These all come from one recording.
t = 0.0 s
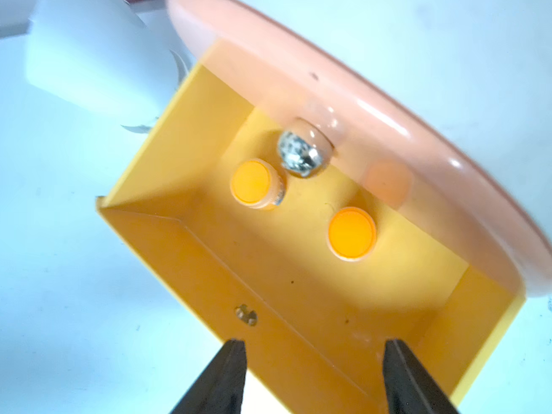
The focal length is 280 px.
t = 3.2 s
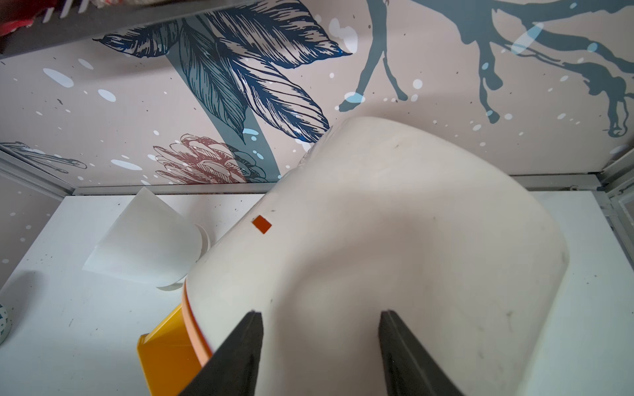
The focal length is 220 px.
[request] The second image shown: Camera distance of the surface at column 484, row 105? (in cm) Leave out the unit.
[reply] 32.1
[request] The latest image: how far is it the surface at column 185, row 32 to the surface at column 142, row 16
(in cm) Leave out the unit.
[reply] 22.8
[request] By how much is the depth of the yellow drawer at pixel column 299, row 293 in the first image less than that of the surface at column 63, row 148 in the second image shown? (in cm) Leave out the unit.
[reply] 26.7
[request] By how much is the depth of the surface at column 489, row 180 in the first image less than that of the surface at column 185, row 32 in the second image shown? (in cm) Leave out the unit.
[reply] 21.8
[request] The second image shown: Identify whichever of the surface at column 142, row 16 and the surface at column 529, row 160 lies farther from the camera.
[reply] surface at column 529, row 160
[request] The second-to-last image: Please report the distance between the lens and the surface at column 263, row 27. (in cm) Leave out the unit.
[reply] 7.9
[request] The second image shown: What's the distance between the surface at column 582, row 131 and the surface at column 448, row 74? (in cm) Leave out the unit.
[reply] 23.2
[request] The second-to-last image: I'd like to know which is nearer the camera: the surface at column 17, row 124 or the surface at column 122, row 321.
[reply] surface at column 122, row 321
